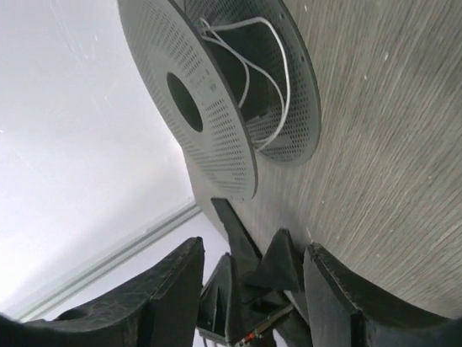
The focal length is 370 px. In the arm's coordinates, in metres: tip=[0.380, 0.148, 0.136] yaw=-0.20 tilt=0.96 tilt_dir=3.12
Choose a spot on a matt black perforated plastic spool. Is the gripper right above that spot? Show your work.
Matt black perforated plastic spool: pixel (289, 151)
Spot straight below the gripper: (446, 124)
Gap right in the picture ≈ -0.113 m
Gap up in the picture ≈ -0.128 m
Picture right, in the arm's axes = (cos(yaw), sin(yaw)) = (cos(-0.20), sin(-0.20)) = (0.980, -0.199)
Picture up, in the arm's axes = (-sin(yaw), cos(yaw)) = (0.199, 0.980)
Move = gap right × picture right + gap up × picture up = -0.113 × (0.980, -0.199) + (-0.128) × (0.199, 0.980) = (-0.136, -0.103) m
Goal = tip + move = (0.380, 0.148) + (-0.136, -0.103) = (0.244, 0.045) m
Distance to move = √((-0.136)² + (-0.103)²) = 0.171 m
Lined up (within 0.02 m)? 0.171 ≥ 0.02, so no
